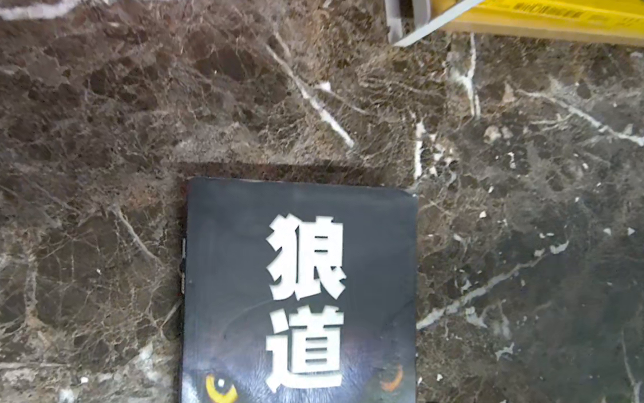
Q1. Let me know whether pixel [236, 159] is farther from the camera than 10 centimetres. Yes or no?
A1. Yes.

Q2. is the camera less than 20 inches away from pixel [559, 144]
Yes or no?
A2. Yes.

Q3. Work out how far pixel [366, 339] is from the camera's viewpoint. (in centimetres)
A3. 24.8 centimetres.

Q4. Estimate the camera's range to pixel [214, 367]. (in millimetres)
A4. 202 millimetres.

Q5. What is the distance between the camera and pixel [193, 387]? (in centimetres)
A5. 19.6 centimetres.

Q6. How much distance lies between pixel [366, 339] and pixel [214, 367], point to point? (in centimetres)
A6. 9.5 centimetres.

